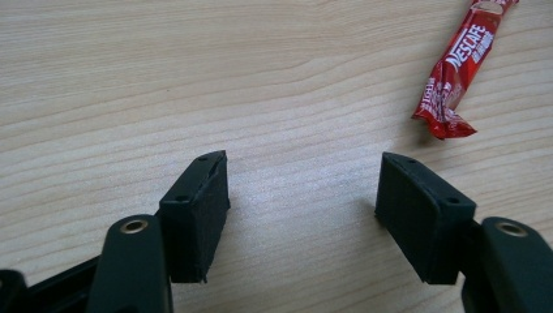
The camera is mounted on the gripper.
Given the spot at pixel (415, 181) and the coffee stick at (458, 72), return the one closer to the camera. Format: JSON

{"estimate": "spot at pixel (415, 181)"}

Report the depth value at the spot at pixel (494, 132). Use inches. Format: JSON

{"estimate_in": 5.1}

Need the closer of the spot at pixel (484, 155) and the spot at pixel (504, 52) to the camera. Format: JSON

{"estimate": "spot at pixel (484, 155)"}

